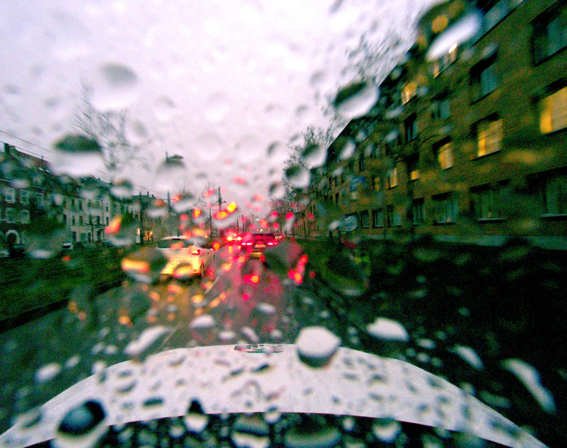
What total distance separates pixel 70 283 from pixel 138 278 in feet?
6.37

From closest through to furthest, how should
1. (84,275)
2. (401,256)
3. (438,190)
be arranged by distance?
(84,275)
(401,256)
(438,190)

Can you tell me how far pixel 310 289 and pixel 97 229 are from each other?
71533 millimetres

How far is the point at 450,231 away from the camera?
20.6 m

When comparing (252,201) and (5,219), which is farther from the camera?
(5,219)

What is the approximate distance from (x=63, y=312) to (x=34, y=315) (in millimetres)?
533

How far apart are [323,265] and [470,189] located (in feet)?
38.9

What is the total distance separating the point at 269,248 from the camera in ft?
42.5

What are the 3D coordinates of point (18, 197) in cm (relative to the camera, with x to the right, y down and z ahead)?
(-4183, -415, 4295)

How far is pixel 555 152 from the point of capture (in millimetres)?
13663

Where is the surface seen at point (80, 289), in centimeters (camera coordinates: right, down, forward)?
(-544, 171, 736)

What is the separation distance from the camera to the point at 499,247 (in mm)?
15588

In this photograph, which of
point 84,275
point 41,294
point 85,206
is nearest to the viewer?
point 41,294

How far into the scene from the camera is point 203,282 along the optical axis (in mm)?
8922

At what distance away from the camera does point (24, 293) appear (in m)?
6.78

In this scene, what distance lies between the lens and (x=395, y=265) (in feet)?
35.4

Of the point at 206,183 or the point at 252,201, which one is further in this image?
the point at 206,183

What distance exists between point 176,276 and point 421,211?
21.5 meters

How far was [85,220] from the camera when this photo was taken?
6072cm

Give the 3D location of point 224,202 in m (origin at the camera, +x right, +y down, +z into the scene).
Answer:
(-9.03, -3.21, 43.53)

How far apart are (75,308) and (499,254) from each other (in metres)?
14.8

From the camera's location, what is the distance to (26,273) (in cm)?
1316

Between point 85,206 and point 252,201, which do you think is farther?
point 85,206
